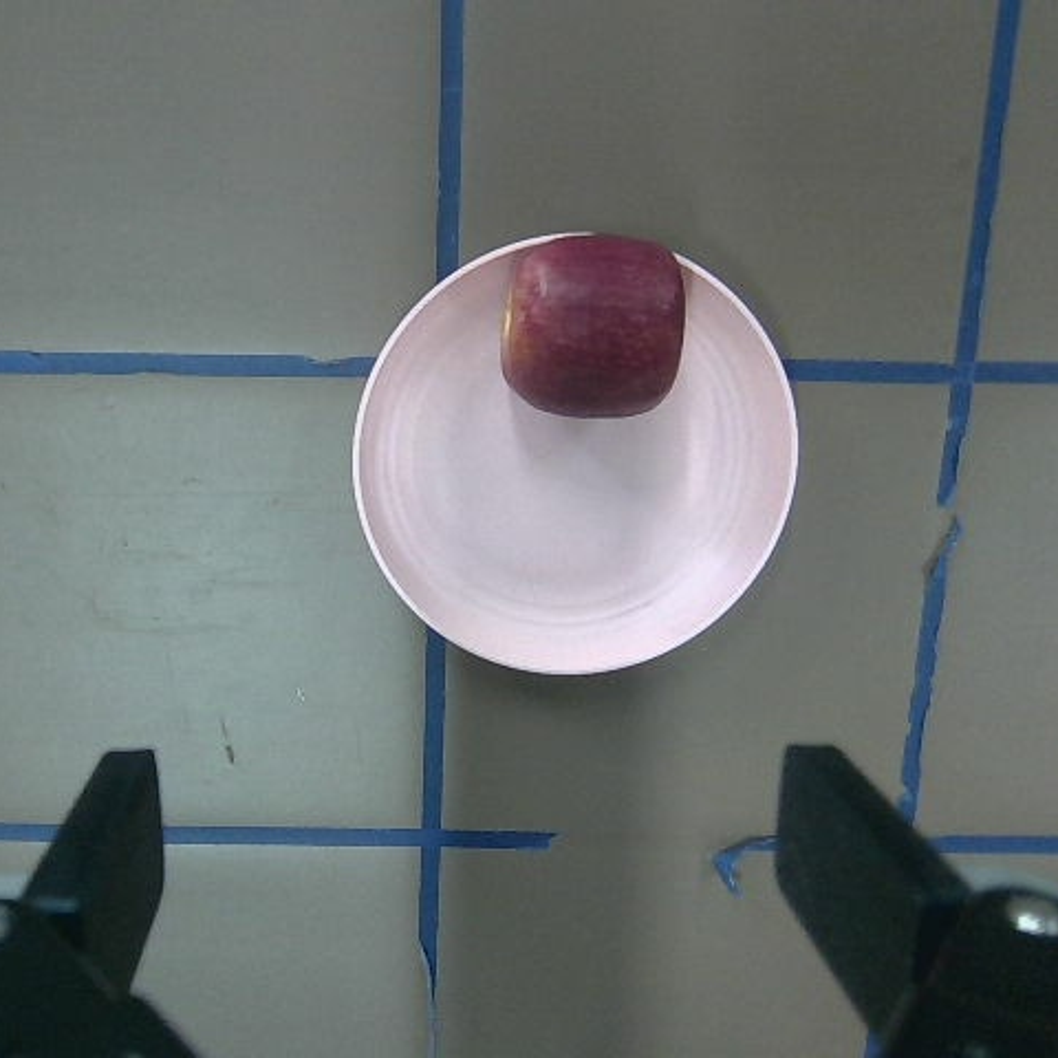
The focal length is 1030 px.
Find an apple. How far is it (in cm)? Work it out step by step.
Location: (591, 325)
Endpoints: (582, 417), (605, 234)
Apparent size = √((605 − 582)² + (417 − 234)²) = 184 px
True size ≈ 7.2 cm
Distance = focal length × true size ÷ apparent size = 1030 × 7.2 ÷ 184 = 40.3 cm
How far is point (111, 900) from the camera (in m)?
0.12
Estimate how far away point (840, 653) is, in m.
0.50
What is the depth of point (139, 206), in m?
0.46
